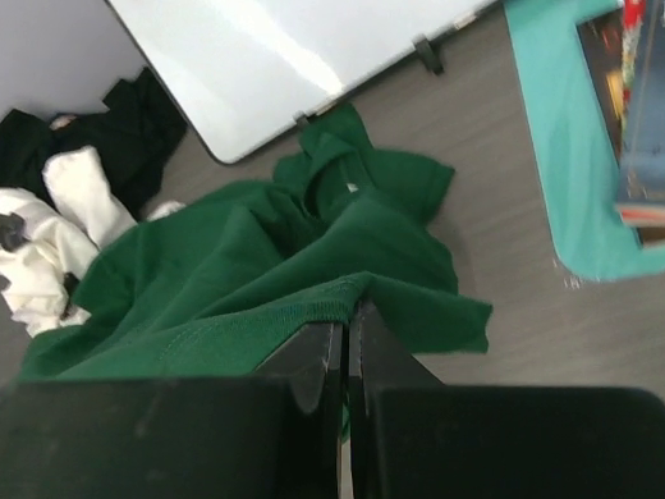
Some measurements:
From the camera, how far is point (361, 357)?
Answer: 3.6 in from the camera.
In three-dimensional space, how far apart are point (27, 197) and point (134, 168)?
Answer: It comes to 5.3 in.
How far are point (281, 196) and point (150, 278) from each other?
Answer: Around 8.0 in, point to point.
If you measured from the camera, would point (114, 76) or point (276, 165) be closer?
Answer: Point (276, 165) is closer to the camera.
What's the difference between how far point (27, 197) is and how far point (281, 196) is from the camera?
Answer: 4.6 in farther.
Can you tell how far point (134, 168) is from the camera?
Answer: Looks like 26.4 in.
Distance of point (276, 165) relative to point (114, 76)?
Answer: Looks like 13.4 in.
